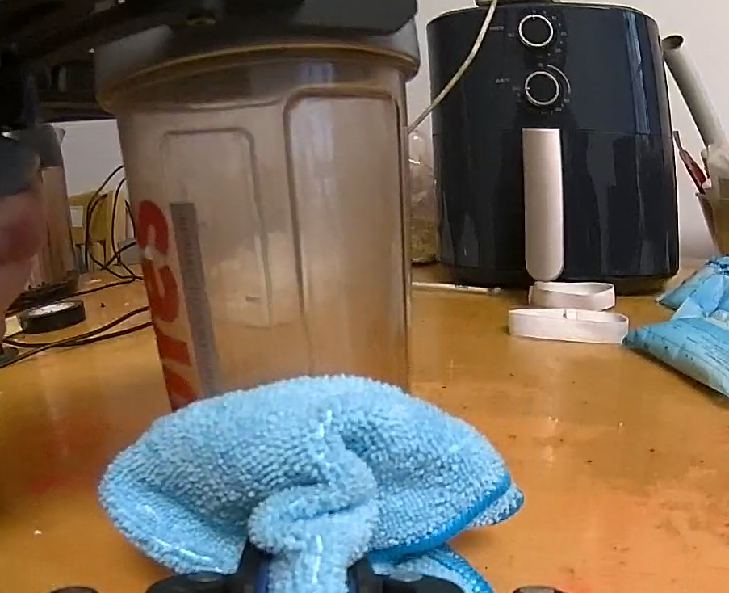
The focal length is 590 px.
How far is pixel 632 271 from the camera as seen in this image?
567 millimetres

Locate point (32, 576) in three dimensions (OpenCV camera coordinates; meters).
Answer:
(-0.122, 0.099, 0.178)

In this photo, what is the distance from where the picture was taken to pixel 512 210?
1.878 feet

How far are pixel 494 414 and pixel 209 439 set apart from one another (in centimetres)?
21.9

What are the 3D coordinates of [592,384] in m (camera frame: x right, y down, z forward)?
(0.139, 0.048, 0.343)

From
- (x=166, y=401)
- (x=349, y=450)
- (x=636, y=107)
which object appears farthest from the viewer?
(x=636, y=107)

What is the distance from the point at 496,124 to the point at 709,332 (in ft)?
0.970

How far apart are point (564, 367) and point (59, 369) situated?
385 mm

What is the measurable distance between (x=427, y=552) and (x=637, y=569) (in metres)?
0.095

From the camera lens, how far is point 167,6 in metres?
0.101

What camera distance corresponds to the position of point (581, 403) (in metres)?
0.316

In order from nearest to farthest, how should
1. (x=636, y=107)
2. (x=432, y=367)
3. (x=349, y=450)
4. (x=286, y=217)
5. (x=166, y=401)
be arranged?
(x=349, y=450)
(x=286, y=217)
(x=166, y=401)
(x=432, y=367)
(x=636, y=107)

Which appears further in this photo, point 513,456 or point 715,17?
point 715,17

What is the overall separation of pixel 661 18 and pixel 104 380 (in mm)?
998

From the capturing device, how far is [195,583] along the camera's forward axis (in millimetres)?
86

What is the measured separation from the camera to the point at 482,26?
51.7 cm

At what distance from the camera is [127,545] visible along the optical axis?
20.1 cm

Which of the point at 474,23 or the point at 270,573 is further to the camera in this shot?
the point at 474,23

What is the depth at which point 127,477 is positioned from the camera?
4.89 inches

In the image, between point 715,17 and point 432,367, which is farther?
point 715,17

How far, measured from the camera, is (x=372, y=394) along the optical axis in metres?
0.129

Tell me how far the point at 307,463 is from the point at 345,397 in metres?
0.018

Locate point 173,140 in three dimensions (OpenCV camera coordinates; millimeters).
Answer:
(-46, -40, 141)
